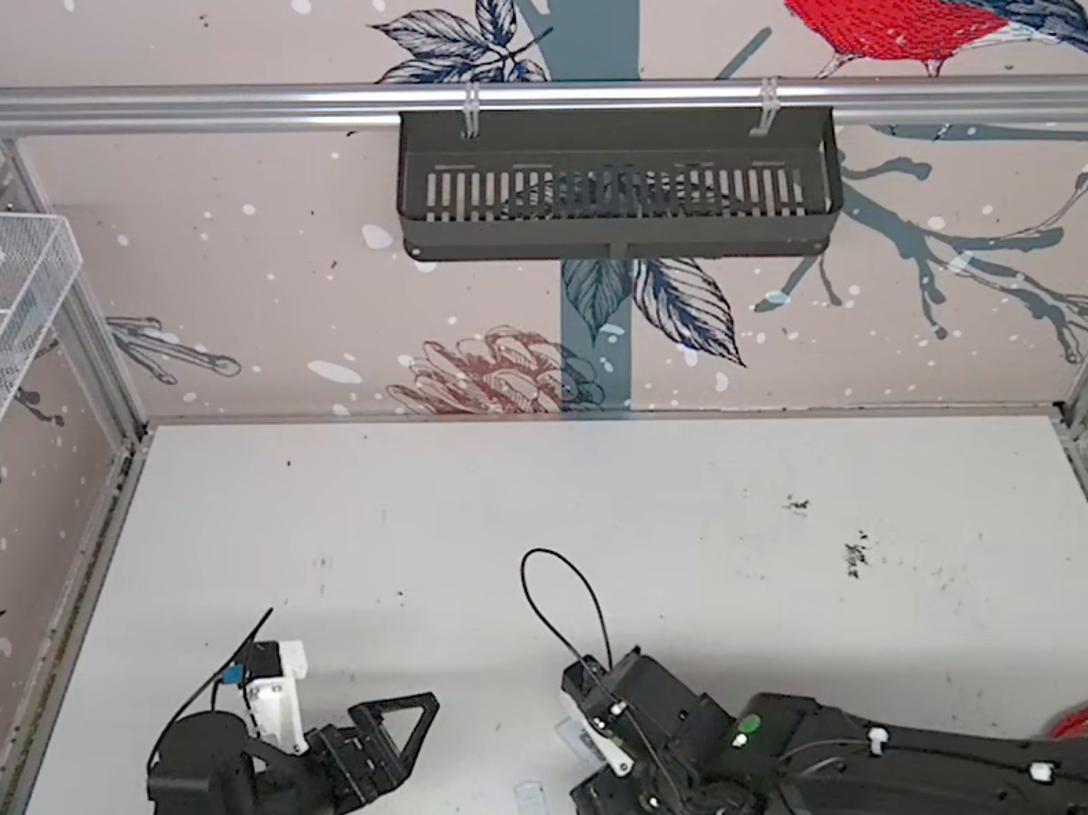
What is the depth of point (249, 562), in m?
1.112
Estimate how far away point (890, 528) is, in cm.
112.5
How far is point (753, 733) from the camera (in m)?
0.638
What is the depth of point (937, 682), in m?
1.007
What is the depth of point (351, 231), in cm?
110.9
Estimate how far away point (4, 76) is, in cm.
96.8
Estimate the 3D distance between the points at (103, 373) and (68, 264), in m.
0.287
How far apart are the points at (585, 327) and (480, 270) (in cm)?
14.7
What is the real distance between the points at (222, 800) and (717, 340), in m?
0.810
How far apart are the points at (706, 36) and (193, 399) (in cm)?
76.2
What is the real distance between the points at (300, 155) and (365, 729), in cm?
61.8
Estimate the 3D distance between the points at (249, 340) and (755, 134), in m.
0.642
